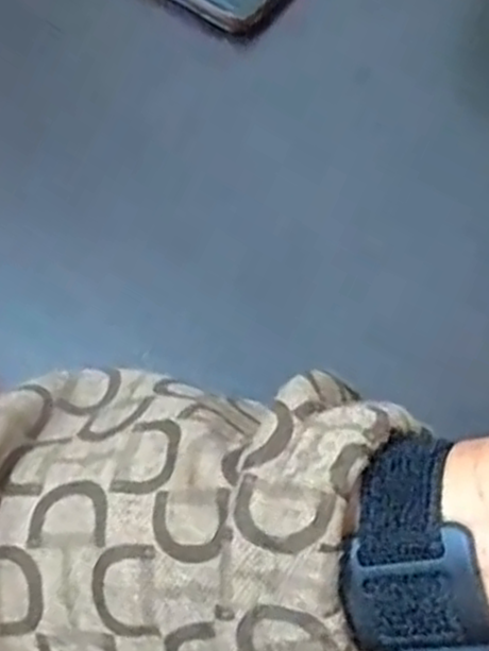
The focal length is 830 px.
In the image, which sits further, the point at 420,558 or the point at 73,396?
the point at 73,396

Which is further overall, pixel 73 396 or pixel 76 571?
pixel 73 396

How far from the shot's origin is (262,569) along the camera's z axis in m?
0.201

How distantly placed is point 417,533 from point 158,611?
0.074 m

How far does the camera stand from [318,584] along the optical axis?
193 millimetres

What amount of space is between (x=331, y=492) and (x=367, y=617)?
3.2cm

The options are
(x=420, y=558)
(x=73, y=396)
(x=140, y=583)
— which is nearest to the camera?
(x=420, y=558)

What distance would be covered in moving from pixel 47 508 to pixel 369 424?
3.74 inches

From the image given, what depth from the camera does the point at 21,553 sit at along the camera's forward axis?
235 mm

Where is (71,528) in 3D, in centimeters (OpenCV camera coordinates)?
(-4.8, 5.6, 23.2)

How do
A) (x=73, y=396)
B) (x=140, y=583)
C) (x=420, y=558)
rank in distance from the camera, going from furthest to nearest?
(x=73, y=396), (x=140, y=583), (x=420, y=558)

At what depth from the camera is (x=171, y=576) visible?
0.221 metres

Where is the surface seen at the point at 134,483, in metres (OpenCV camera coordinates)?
(-0.031, 0.044, 0.232)

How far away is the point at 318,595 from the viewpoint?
0.634 ft

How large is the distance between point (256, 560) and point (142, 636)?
0.152 ft

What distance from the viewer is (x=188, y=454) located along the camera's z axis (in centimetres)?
23.0

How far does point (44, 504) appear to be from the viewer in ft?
0.783

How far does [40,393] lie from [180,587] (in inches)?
3.33

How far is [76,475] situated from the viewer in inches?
9.59

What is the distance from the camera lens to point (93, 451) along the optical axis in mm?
247

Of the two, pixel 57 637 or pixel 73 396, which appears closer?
pixel 57 637

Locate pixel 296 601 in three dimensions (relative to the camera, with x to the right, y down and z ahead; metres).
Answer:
(0.012, 0.065, 0.194)

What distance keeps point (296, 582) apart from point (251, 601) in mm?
15
